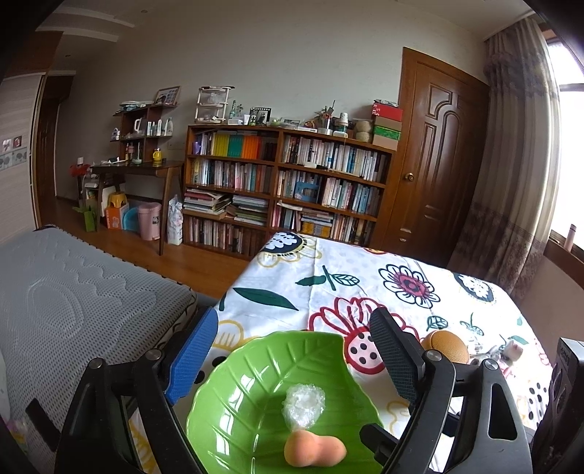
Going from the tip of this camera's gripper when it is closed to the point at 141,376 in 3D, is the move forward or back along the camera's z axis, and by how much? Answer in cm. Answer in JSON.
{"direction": "back", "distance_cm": 7.3}

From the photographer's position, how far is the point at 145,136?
1.611 metres

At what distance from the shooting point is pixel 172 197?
178.6cm

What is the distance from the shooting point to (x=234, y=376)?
199 millimetres

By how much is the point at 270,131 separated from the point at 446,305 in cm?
153.8

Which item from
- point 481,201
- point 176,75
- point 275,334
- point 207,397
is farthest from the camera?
point 176,75

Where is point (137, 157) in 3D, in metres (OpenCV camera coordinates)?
(-1.595, -0.920, 1.758)

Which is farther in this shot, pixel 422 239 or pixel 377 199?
pixel 422 239

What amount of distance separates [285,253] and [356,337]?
253mm

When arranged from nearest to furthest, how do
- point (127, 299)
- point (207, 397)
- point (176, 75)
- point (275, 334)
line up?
point (207, 397) < point (275, 334) < point (127, 299) < point (176, 75)

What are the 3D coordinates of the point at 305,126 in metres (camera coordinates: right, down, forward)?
(0.093, -0.879, 1.472)

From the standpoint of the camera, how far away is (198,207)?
1747 mm

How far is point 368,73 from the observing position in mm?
1301

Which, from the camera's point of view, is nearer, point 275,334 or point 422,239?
point 275,334

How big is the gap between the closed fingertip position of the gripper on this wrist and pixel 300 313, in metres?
0.214

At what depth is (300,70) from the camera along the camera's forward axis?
138.0 cm

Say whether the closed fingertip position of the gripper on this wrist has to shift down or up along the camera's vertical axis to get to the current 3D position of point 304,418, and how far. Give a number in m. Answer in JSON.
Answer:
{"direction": "down", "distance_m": 0.124}

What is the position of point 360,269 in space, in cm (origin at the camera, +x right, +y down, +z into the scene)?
(15.2, 5.0, 48.6)

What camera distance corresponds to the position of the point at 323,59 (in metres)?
1.313

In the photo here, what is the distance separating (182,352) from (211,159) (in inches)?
73.98

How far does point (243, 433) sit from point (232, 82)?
2118mm

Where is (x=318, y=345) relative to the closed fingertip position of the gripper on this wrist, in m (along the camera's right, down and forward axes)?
(0.031, 0.083, 0.119)

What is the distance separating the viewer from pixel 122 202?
1941mm

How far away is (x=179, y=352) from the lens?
7.5cm

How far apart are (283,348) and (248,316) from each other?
3.41 inches

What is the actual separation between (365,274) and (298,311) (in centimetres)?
20.0

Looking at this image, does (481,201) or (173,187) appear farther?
(173,187)
